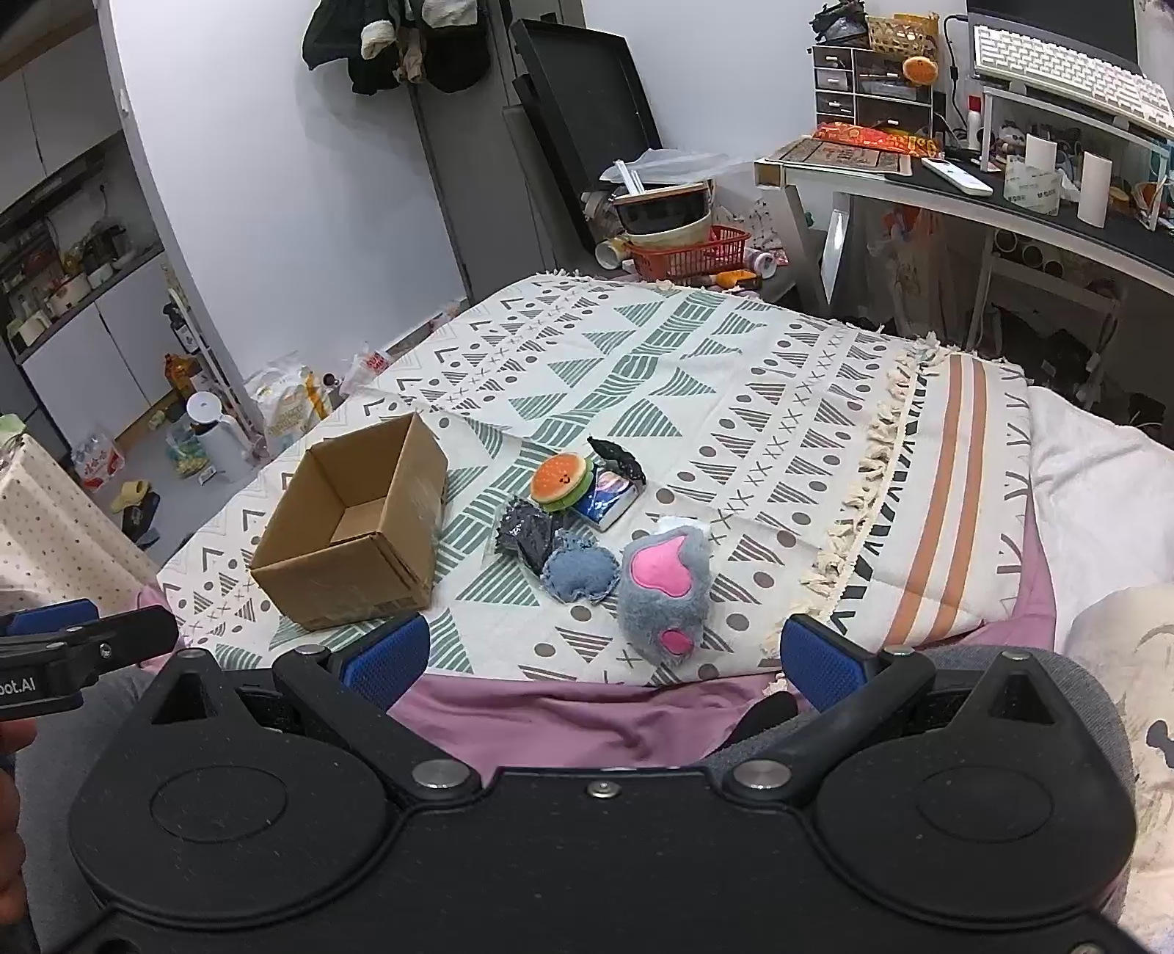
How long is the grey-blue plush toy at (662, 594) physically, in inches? ~3.7in.
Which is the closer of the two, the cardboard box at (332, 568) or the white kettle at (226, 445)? The cardboard box.
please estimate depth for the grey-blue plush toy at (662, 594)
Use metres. ~0.366m.
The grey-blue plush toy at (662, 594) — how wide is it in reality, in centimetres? ~6.3cm.
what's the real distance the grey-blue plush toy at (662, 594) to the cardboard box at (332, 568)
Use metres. ~0.270m.
